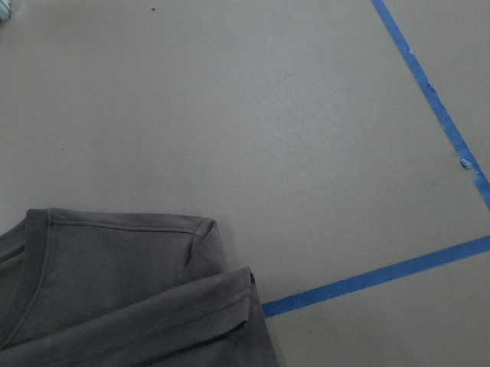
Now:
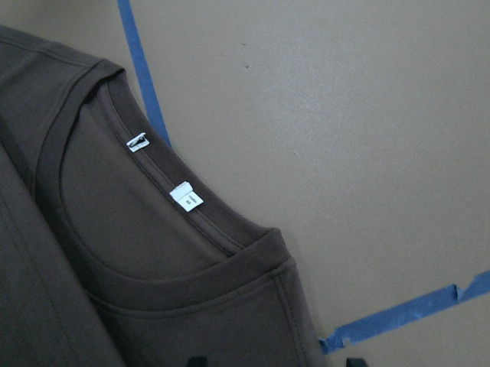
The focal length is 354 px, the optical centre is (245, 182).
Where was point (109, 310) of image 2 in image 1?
out of view
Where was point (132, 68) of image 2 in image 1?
out of view
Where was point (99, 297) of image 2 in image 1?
out of view
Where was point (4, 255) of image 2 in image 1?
out of view
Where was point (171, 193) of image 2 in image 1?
out of view
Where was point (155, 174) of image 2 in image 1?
out of view
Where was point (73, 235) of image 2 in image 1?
out of view
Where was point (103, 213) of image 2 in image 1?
out of view
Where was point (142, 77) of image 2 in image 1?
out of view
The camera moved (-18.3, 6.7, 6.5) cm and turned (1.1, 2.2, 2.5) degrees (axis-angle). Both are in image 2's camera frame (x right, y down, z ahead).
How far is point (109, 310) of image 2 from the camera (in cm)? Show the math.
Same point in image 1: out of view, so can't triangulate
Estimated depth ≈ 20.4 cm
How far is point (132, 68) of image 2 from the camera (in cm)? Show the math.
Same point in image 1: out of view, so can't triangulate
Estimated depth ≈ 27.1 cm
